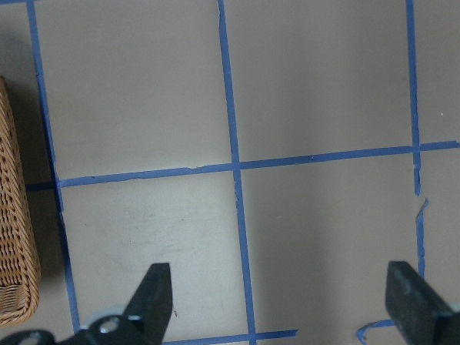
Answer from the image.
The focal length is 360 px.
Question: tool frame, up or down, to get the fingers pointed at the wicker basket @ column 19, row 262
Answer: down

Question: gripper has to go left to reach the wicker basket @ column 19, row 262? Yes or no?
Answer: yes

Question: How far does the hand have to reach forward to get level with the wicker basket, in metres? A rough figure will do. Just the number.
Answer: 0.28

